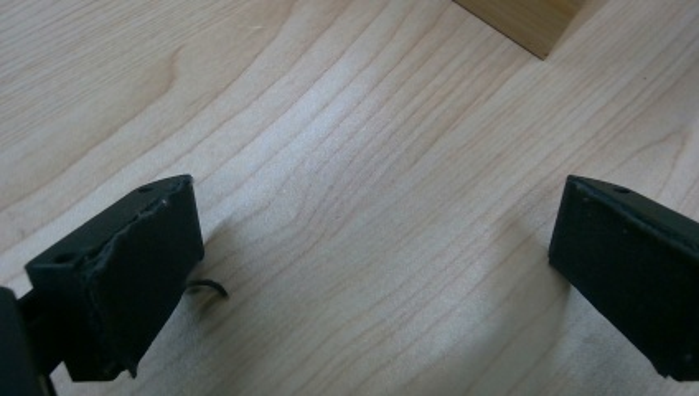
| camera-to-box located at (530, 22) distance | 114 mm |
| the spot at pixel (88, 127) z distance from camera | 109 mm |
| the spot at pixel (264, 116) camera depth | 111 mm |
